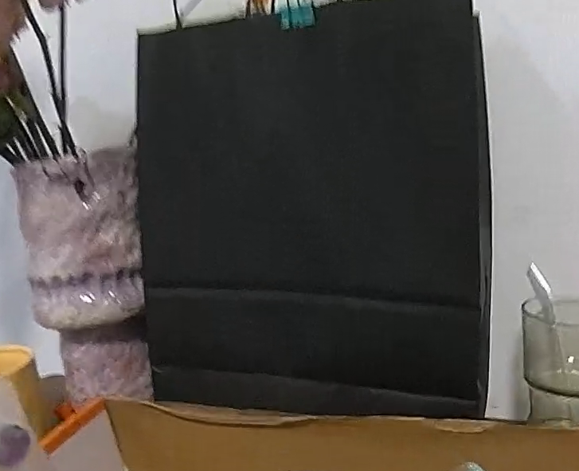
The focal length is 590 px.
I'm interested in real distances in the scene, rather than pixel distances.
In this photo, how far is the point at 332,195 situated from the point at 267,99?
81mm

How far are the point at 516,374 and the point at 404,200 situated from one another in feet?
0.666

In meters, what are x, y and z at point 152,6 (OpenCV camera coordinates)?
(-0.132, -0.228, 0.539)

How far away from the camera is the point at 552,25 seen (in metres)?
0.410

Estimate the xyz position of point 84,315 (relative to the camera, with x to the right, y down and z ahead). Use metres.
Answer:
(-0.173, 0.061, 0.475)

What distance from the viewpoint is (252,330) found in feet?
1.394

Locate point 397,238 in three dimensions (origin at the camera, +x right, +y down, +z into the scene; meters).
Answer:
(0.067, 0.001, 0.368)

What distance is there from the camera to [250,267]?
0.418 metres

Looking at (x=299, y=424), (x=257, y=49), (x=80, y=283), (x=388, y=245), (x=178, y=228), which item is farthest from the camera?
(x=80, y=283)

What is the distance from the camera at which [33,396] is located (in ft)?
1.522

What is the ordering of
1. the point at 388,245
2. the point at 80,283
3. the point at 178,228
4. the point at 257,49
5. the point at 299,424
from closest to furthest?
the point at 299,424 < the point at 388,245 < the point at 257,49 < the point at 178,228 < the point at 80,283

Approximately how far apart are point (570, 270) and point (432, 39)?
222 millimetres

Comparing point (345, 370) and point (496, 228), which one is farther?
point (496, 228)

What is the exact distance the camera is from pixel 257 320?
1.384 feet

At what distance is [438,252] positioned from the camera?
355mm

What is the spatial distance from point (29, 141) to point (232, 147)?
0.623 feet

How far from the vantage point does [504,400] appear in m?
0.464

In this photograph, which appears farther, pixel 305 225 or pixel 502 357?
pixel 502 357

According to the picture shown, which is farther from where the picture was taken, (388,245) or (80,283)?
(80,283)

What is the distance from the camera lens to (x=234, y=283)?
424mm

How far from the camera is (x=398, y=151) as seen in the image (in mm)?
360

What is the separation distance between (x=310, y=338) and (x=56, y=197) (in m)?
0.239

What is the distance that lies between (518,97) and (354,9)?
153mm
